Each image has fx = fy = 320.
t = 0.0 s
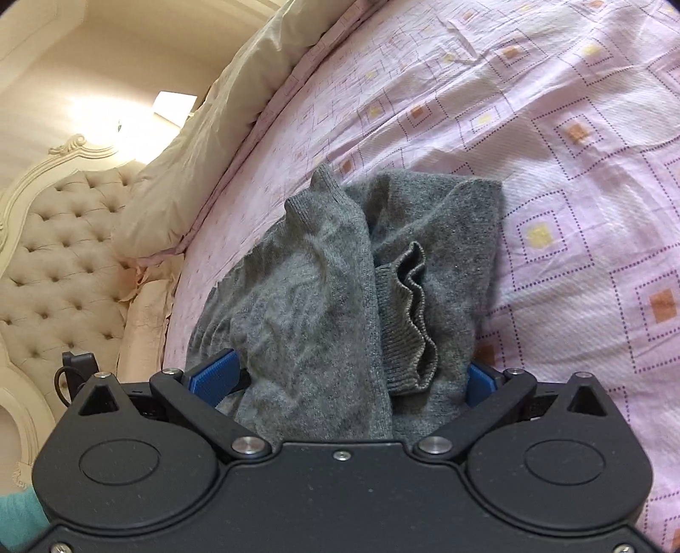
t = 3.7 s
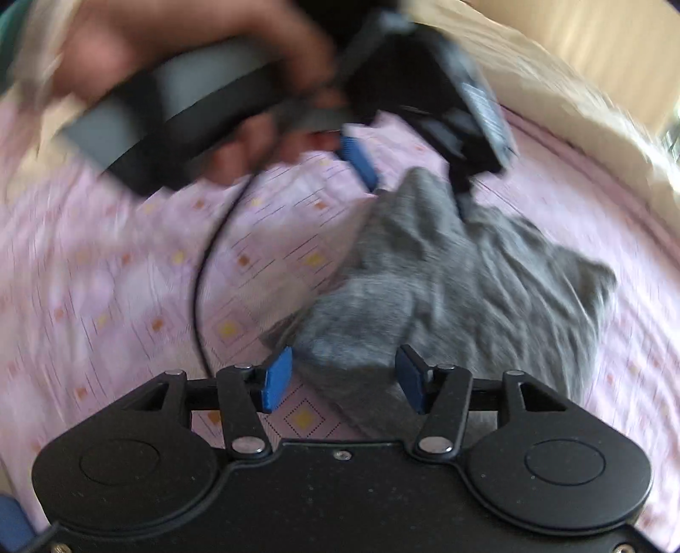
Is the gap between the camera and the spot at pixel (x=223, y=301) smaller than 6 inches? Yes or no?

no

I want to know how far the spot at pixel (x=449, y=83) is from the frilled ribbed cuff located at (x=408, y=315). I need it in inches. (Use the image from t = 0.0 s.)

6.7

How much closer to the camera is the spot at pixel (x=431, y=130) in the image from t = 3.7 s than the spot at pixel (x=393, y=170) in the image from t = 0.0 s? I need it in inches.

1.4

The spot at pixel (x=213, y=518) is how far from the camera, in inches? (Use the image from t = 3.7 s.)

1.5

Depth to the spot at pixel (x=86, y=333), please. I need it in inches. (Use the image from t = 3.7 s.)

7.3

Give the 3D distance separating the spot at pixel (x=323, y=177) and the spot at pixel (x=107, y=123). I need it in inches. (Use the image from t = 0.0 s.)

72.3

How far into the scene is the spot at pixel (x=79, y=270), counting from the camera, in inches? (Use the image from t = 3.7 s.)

8.4

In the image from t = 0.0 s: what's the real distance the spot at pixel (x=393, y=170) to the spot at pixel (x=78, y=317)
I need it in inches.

52.3

